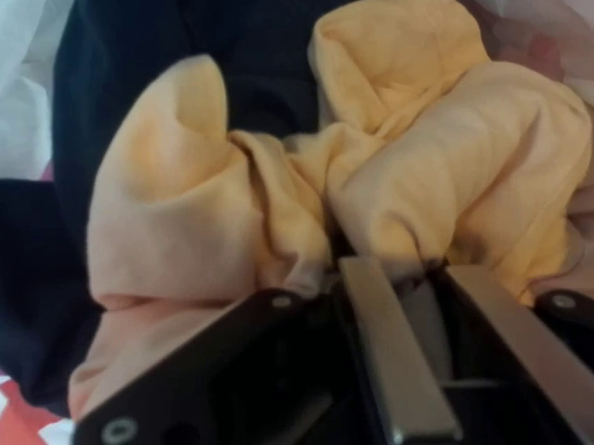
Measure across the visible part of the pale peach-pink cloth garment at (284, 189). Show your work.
Physical size ≈ 14.5 cm
Edges: (88, 240), (586, 111)
Apparent size = √((586 − 88)² + (240 − 111)²) = 514 px
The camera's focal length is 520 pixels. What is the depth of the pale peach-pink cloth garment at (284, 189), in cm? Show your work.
Distance = focal length × physical size ÷ apparent size = 520 × 14.5 ÷ 514 = 14.7 cm
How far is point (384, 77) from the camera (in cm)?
17.2
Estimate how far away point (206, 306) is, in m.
0.129
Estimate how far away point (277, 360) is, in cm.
11.5
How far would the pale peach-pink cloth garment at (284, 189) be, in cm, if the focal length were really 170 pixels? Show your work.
Distance = focal length × physical size ÷ apparent size = 170 × 14.5 ÷ 514 = 4.8 cm
